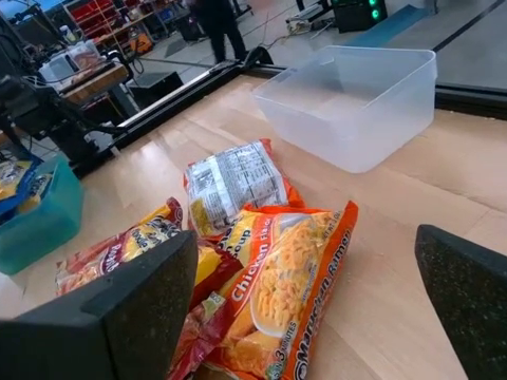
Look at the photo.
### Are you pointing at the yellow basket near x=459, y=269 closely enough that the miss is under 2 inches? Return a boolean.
Yellow basket not visible.

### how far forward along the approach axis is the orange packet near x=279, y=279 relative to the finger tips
3.4 inches.

